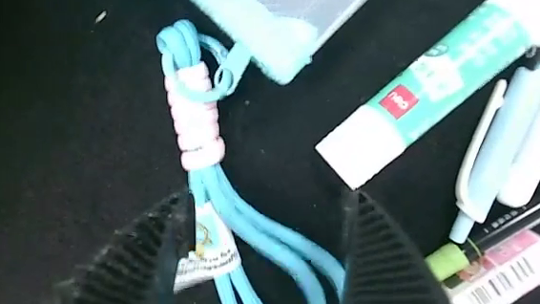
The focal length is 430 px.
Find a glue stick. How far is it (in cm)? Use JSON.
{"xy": [500, 29], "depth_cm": 13.7}
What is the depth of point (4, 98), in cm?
14.6
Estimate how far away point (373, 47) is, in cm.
14.9
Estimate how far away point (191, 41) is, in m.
0.14
